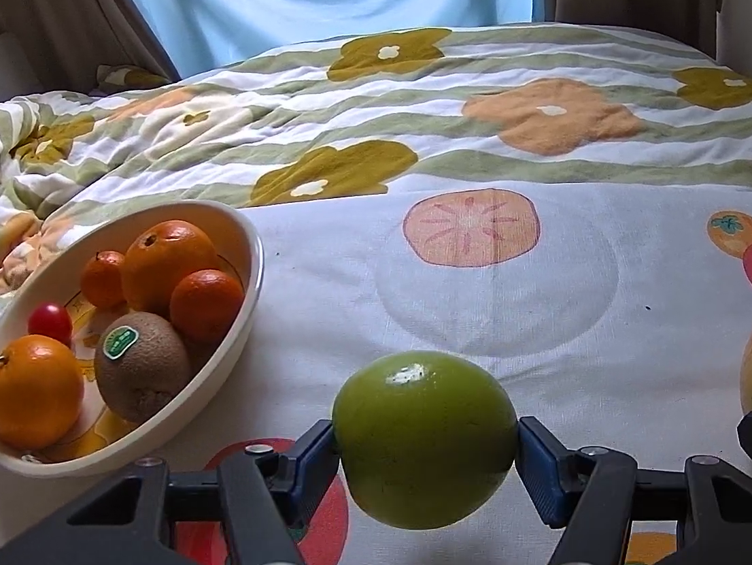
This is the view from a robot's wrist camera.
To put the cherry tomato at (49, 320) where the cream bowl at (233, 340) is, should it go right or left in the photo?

Right

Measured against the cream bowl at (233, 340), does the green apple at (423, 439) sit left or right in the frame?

Right

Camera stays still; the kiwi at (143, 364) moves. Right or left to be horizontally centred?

Right

